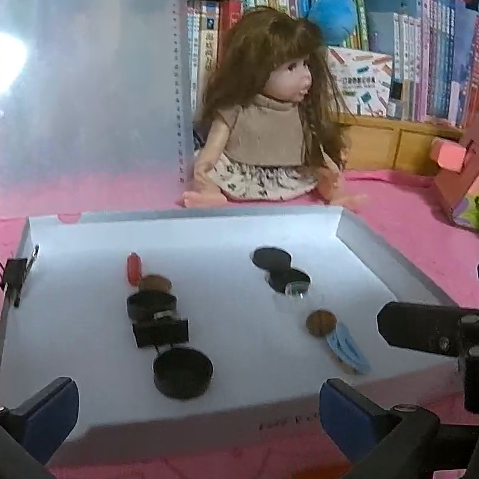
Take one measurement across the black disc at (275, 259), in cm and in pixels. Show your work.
Physical size: about 3.6 cm
Endpoints: (251, 259), (291, 259)
Apparent size = 291 - 251 = 40 px
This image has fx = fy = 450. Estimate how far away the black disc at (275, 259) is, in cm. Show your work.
Depth = focal length * physical size / apparent size = 450 * 3.6 / 40 = 40.5 cm
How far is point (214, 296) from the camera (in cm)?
33.6
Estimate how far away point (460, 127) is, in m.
0.696
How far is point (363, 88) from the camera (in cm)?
58.8
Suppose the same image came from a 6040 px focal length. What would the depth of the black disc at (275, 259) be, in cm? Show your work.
Depth = focal length * physical size / apparent size = 6040 * 3.6 / 40 = 543.6 cm
